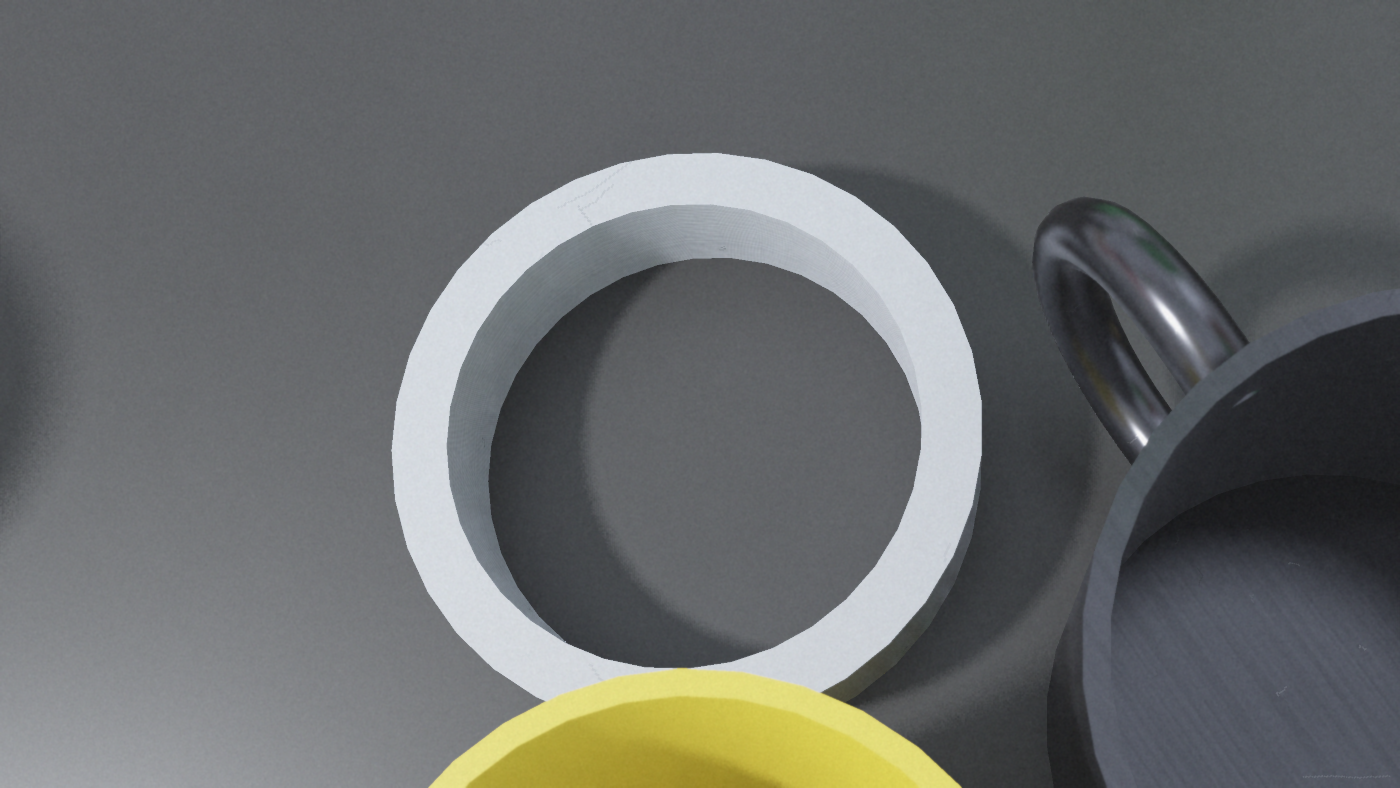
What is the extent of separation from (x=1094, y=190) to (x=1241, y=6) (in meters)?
0.04

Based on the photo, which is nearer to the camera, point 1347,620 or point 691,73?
point 1347,620

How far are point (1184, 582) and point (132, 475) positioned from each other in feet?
0.60

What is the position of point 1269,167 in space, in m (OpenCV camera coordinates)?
(0.098, -0.039, 0.276)

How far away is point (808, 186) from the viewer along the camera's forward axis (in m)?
0.26

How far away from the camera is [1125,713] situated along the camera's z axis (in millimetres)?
250

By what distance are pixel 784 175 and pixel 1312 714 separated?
0.386 ft

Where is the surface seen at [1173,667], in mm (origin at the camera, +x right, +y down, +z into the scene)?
(74, 43, 251)

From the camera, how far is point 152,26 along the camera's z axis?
1.052ft

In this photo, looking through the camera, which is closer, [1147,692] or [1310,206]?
[1147,692]

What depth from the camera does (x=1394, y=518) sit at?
252 millimetres

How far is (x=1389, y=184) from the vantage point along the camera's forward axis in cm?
27.2

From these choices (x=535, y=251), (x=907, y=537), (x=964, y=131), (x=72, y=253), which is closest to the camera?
(x=907, y=537)

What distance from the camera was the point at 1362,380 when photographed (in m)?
0.21

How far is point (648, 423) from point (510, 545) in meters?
0.03

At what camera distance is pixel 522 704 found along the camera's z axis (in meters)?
0.27

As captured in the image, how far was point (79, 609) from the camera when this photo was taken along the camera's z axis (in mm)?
287
